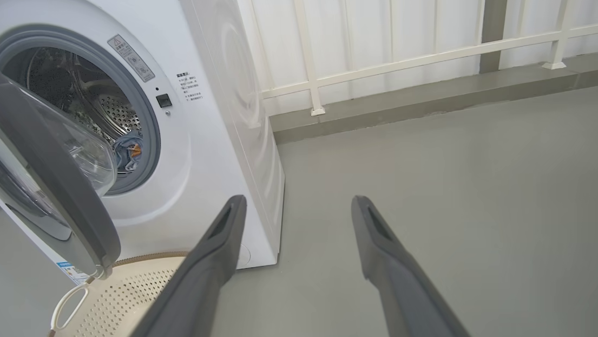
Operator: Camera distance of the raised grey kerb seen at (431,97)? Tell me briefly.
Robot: Measured from the camera, the raised grey kerb seen at (431,97) is 1.208 m away.
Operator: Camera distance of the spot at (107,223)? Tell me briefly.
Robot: Measured from the camera, the spot at (107,223) is 0.296 m away.
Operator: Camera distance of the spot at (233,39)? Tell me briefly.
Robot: Measured from the camera, the spot at (233,39) is 0.565 m away.
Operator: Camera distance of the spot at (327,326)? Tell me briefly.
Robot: Measured from the camera, the spot at (327,326) is 0.511 m away.
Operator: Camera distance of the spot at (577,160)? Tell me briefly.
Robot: Measured from the camera, the spot at (577,160) is 0.740 m away.
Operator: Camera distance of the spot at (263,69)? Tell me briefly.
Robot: Measured from the camera, the spot at (263,69) is 1.187 m away.
